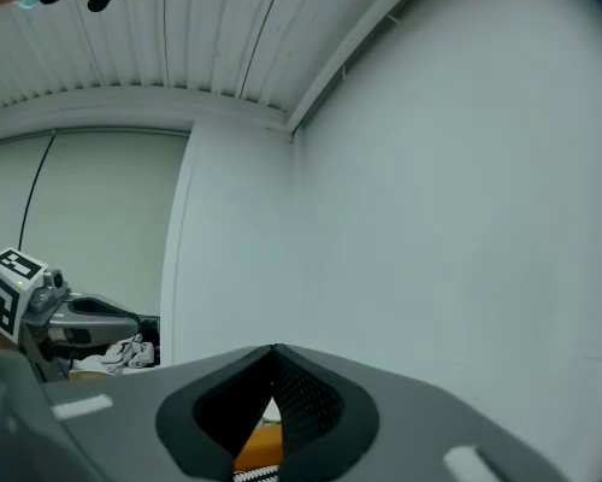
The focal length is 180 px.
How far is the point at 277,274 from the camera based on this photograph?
162.3cm

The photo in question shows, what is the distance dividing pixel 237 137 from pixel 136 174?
112.5 centimetres

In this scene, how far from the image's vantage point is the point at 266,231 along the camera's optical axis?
166.2 cm

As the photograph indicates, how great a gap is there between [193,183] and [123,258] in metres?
0.995

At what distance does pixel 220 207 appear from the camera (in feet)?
5.077

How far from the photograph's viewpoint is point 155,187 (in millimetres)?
1461

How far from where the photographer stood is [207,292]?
54.16 inches

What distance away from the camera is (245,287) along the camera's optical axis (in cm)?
149.6

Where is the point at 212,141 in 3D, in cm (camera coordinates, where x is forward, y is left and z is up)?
(162.1, 86.9, 103.3)

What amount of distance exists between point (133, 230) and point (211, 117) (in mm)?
1437

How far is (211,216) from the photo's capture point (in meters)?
1.503

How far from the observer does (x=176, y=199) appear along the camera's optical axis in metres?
1.413

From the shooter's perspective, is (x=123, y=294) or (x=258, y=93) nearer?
(x=123, y=294)

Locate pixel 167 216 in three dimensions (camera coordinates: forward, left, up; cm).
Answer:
(147.5, 125.8, 26.2)

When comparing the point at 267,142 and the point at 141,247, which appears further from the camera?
the point at 267,142

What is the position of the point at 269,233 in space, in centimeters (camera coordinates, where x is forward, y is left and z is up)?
(166.8, 29.4, 7.5)

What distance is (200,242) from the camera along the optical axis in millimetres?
1428

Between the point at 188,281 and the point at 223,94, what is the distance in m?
1.993

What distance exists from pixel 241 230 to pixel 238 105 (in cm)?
138.6

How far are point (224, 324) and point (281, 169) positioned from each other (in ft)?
5.247
